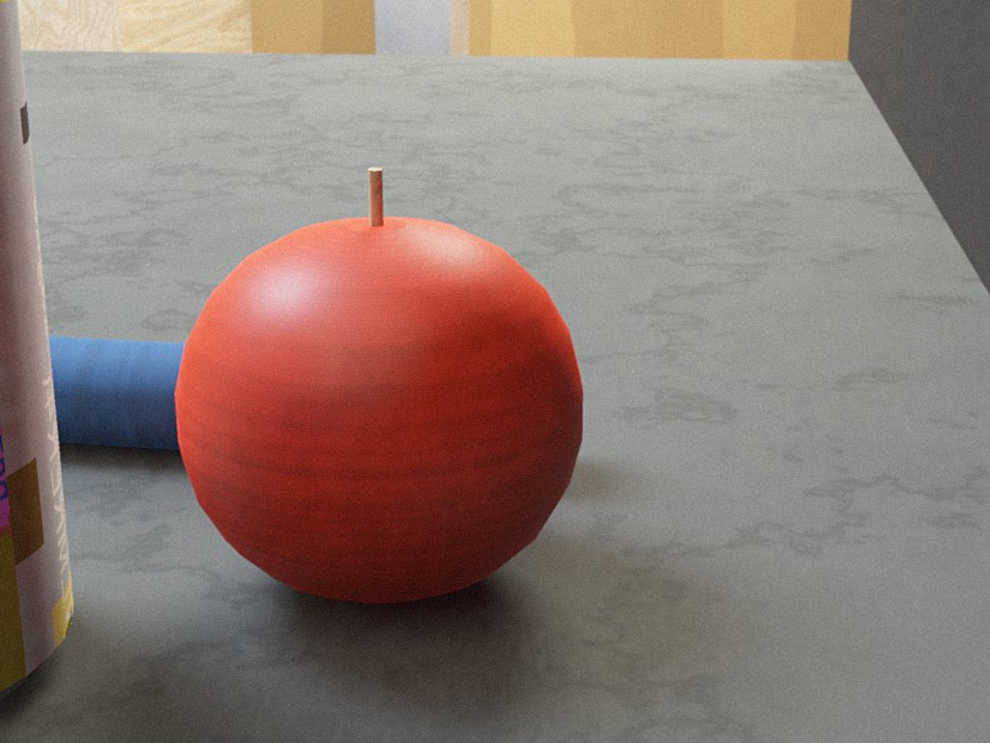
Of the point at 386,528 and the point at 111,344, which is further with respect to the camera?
the point at 111,344

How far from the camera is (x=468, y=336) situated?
27.4 centimetres

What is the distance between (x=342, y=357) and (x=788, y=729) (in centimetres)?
9.4

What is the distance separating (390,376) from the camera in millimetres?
268

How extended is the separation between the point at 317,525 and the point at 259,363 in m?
0.029

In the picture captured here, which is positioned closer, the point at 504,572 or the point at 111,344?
the point at 504,572

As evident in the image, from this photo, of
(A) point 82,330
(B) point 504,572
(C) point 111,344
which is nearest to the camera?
(B) point 504,572

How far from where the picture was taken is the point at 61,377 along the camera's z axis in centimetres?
36.9

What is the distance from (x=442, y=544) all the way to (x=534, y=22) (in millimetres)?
2855

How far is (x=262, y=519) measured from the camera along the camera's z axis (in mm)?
278

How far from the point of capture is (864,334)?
46.7 cm

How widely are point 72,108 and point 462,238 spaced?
0.614m

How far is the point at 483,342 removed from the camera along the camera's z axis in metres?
0.275

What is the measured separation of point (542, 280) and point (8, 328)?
28.8 cm

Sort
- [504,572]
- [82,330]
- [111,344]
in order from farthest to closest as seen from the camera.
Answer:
[82,330], [111,344], [504,572]

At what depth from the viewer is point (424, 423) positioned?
269mm

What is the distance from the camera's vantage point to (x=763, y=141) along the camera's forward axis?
75.9cm

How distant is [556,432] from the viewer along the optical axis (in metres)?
0.286

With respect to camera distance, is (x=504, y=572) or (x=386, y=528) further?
(x=504, y=572)

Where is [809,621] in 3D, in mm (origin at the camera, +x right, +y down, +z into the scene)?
(57, 45, 297)

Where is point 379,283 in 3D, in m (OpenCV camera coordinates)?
(-0.019, -0.015, 0.275)

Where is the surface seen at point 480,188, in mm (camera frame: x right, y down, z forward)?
(-6, -74, 661)
